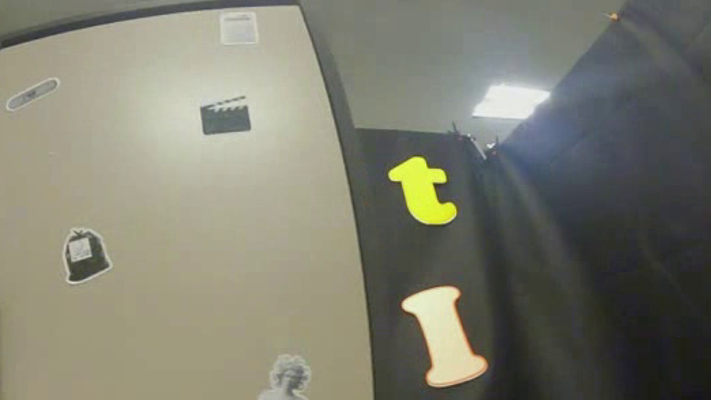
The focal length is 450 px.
(1) Checking: how far is the pale grey door at pixel (162, 339) from my camera right now?
(A) 1396 mm
(B) 290 mm
(C) 3061 mm
(D) 637 mm
Solution: B
(2) nearer the camera? the point at (45, 302) or the point at (459, 113)
(A) the point at (459, 113)
(B) the point at (45, 302)
Solution: B
(3) Compare the depth of the point at (297, 215) and the point at (492, 378); which is closer to the camera?
(A) the point at (492, 378)
(B) the point at (297, 215)
Solution: B
(4) Is it more than 200 mm from the camera to the point at (349, 166)?
(A) No
(B) Yes
Solution: B
(5) Report the point-to-point distance between the point at (459, 113) and the point at (349, 166).
(A) 4929 mm
(B) 1813 mm
(C) 1100 mm
(D) 2989 mm
Solution: D
